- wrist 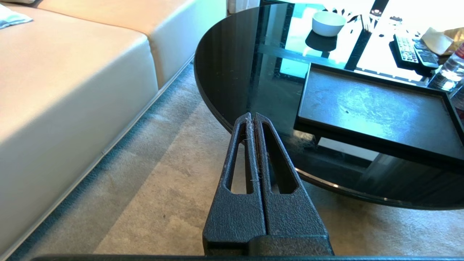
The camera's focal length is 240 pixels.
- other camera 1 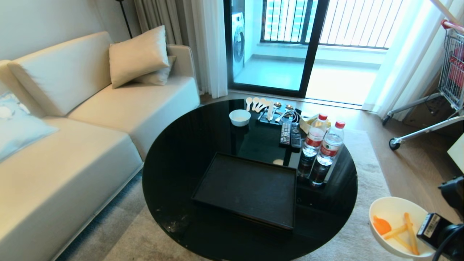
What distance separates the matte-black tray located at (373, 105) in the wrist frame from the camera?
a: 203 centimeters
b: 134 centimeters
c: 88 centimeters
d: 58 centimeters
d

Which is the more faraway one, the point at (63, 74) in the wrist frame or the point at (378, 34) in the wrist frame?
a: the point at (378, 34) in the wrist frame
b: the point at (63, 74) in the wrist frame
a

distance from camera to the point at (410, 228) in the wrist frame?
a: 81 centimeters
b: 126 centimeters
a

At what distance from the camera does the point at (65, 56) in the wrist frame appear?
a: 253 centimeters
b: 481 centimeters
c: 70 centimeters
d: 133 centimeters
c

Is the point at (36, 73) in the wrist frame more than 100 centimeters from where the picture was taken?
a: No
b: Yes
a

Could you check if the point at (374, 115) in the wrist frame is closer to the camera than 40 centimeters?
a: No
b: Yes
a

